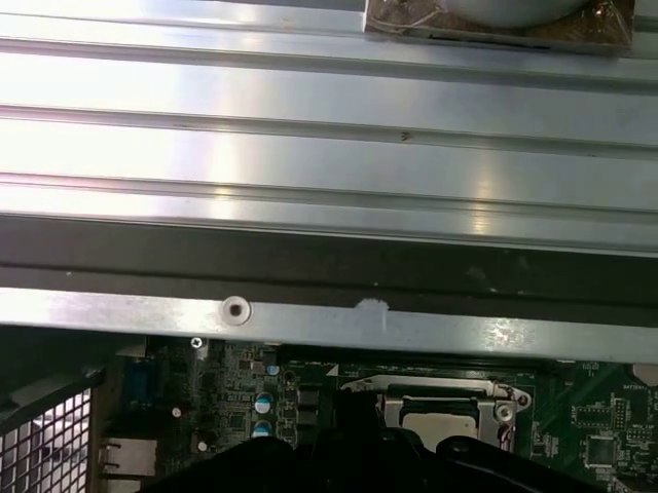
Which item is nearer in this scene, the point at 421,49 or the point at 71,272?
the point at 71,272

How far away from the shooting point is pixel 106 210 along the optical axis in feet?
0.780

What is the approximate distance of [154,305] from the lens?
68 mm

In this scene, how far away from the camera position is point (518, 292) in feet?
0.223

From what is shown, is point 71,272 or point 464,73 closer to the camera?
point 71,272

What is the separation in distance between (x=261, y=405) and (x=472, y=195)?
0.557ft

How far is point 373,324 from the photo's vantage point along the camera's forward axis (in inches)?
2.71

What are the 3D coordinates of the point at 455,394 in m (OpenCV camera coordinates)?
(0.068, 0.076, 0.215)

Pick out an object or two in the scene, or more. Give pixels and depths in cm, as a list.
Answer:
- cpu (437,421): 20.9 cm
- cover (432,386): 21.6 cm

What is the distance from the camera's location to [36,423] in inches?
5.62

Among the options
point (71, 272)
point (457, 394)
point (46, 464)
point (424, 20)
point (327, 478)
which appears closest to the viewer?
point (71, 272)

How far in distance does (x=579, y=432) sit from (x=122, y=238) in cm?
25.0

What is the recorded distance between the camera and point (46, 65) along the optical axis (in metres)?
0.236

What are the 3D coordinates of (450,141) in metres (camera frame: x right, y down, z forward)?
(0.076, -0.067, 0.248)

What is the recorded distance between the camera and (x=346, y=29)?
0.243 m

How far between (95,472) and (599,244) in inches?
11.58

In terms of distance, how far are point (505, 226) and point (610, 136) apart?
8.6cm

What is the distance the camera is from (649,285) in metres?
0.069
